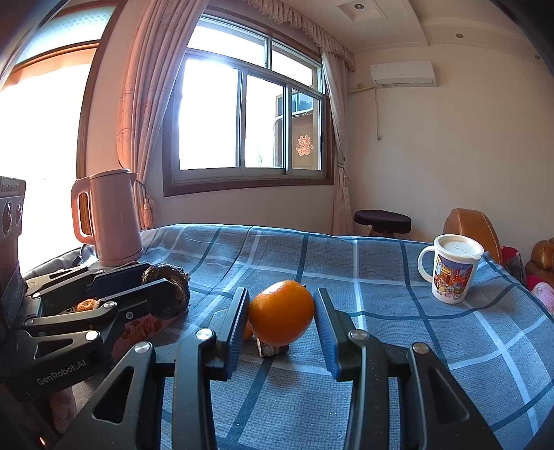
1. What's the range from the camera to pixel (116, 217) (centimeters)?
39.1 centimeters
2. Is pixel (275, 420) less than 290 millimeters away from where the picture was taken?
yep
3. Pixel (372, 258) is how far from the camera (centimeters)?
38.1 centimeters
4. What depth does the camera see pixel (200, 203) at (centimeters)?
129.4 centimeters
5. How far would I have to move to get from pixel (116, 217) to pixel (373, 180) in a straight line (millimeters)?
2461 millimeters
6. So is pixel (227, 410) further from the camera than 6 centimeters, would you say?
yep
